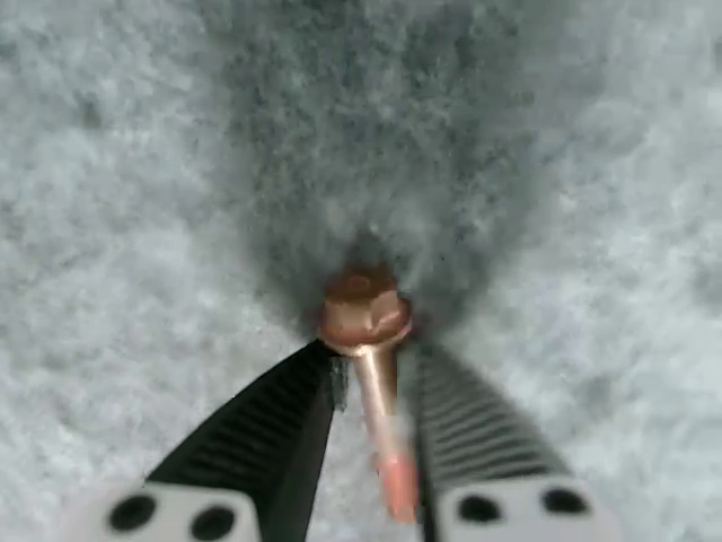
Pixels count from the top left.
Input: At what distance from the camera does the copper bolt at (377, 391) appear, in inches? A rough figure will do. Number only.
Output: 5
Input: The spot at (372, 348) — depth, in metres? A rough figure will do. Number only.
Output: 0.12
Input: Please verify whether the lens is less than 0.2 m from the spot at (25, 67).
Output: yes
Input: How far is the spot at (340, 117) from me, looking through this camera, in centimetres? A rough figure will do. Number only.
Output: 11
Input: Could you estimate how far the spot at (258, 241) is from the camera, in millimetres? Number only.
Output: 119
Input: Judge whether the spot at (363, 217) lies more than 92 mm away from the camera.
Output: yes
